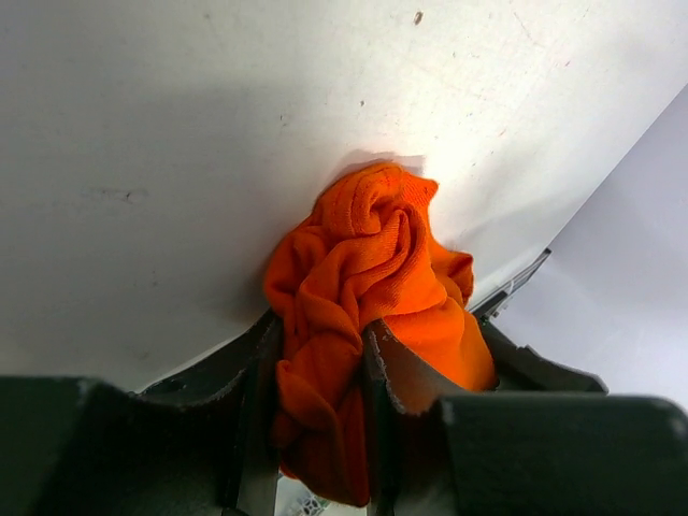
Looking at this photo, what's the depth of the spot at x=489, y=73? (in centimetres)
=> 13.8 centimetres
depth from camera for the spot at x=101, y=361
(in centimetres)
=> 10.1 centimetres
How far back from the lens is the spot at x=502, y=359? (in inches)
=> 10.1 inches
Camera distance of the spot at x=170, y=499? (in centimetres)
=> 5.2 centimetres
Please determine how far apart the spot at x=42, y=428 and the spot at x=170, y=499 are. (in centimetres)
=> 2.7 centimetres
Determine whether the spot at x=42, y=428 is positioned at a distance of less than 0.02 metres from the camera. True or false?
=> false
